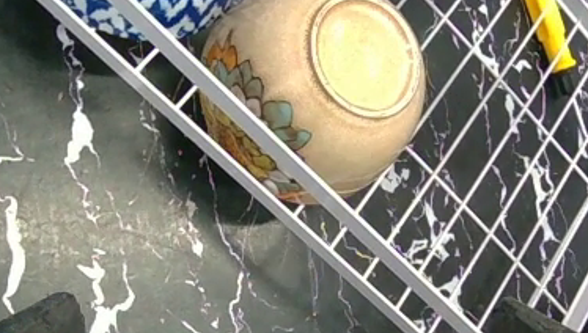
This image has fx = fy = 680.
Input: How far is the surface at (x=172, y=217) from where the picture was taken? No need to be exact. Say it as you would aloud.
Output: Three hundred sixty-six millimetres
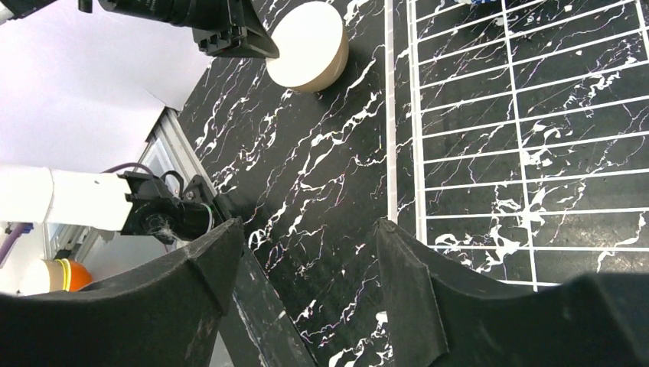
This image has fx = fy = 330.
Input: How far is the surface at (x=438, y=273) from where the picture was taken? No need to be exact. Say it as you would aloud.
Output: Eighty-one millimetres
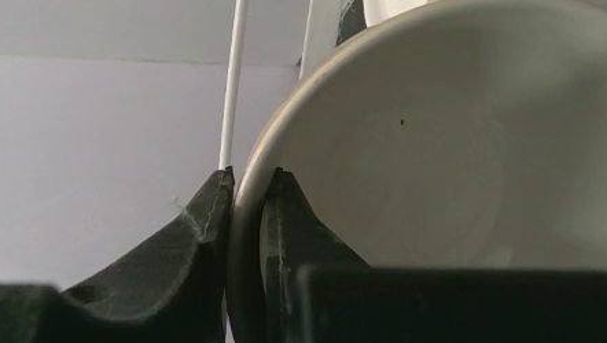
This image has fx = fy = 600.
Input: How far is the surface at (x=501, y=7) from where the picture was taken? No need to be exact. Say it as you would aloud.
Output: One hundred twenty-seven millimetres
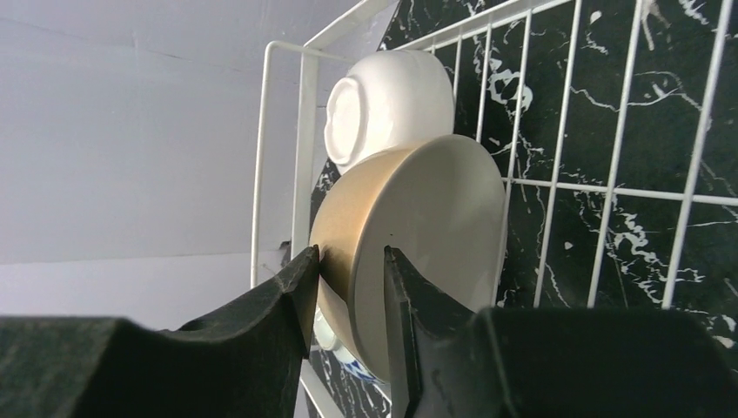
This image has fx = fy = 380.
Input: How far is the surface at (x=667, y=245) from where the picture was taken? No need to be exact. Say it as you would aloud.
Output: One hundred seventy-two millimetres
